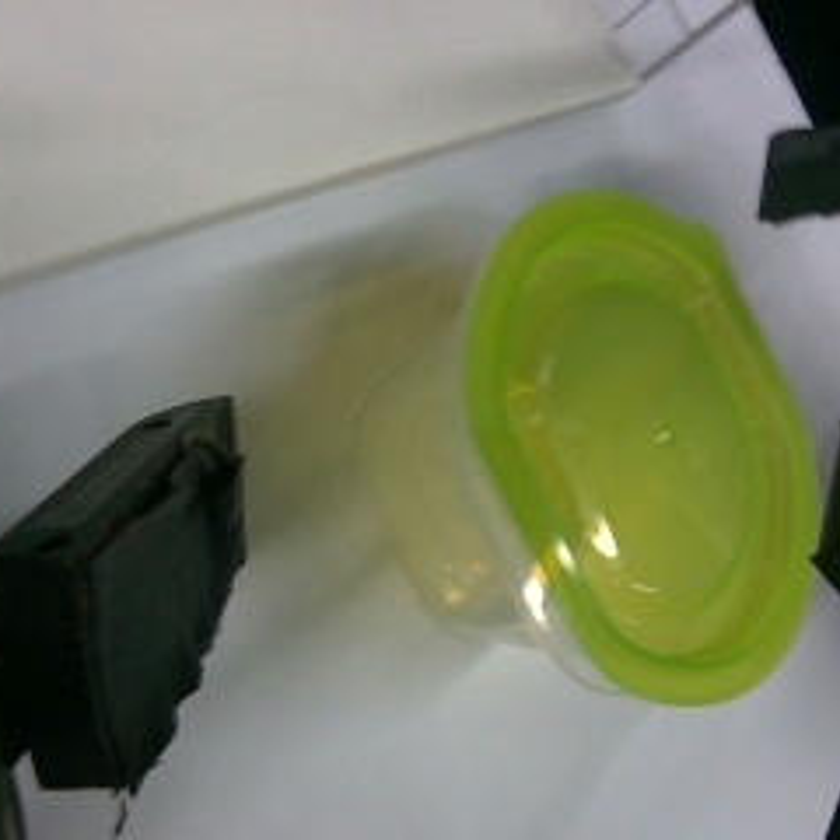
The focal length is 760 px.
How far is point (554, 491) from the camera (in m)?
0.132
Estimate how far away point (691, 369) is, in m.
0.169
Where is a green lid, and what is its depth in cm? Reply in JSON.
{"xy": [638, 428], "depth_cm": 15.2}
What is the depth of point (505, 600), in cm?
19.3
